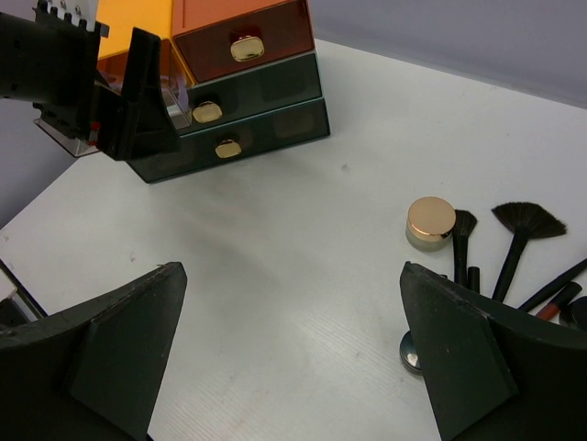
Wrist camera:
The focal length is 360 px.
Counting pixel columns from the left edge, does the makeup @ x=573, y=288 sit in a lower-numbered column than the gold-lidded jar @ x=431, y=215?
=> no
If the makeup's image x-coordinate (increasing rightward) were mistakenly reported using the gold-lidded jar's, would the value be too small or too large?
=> too small
